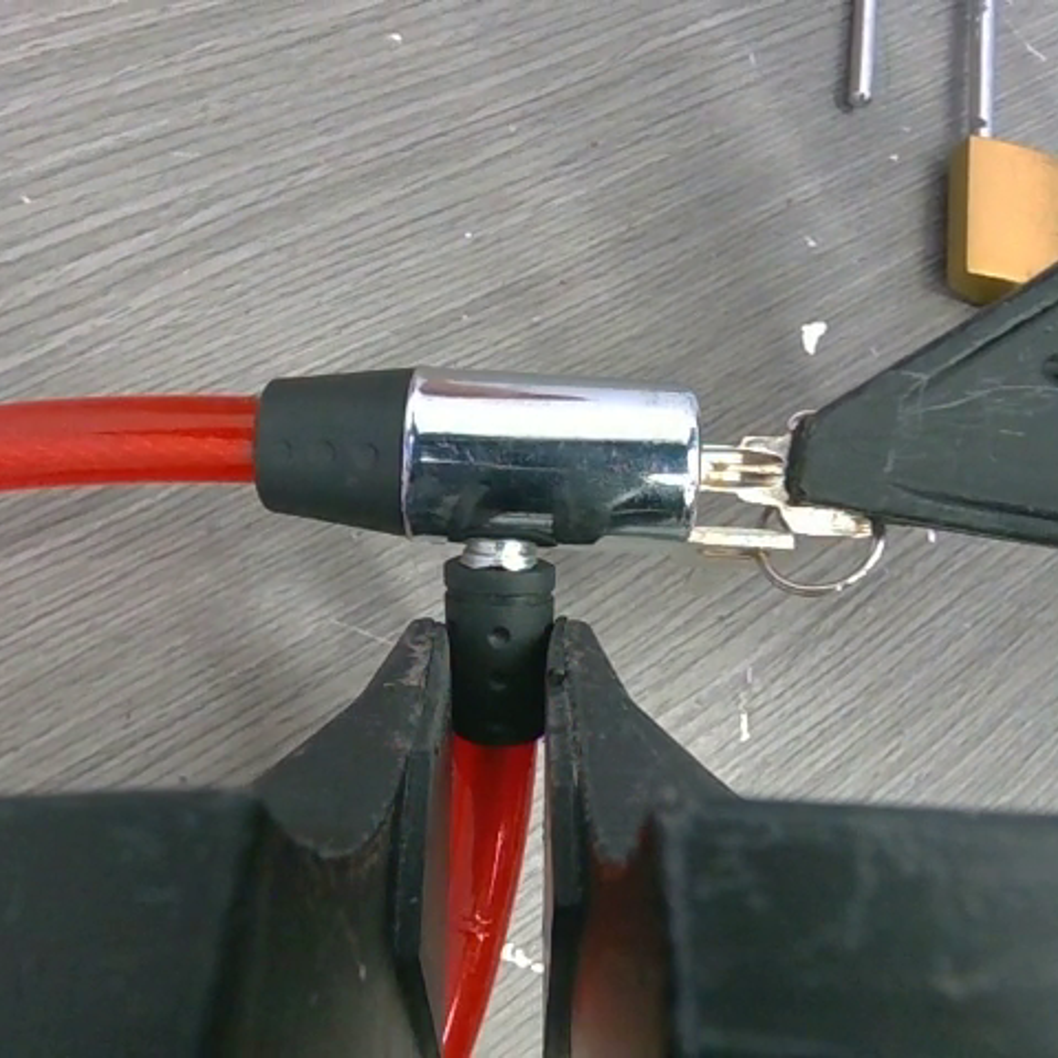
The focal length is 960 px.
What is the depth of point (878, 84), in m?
0.280
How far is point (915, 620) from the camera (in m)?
0.250
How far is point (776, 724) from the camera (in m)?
0.231
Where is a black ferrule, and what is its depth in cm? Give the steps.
Location: (497, 600)
Opposite edges: (499, 569), (499, 743)
Size in the image = 743 − 569 = 174 px
Physical size ≈ 2.4 cm
Depth = focal length × physical size ÷ size in the image = 960 × 2.4 ÷ 174 = 13.2 cm
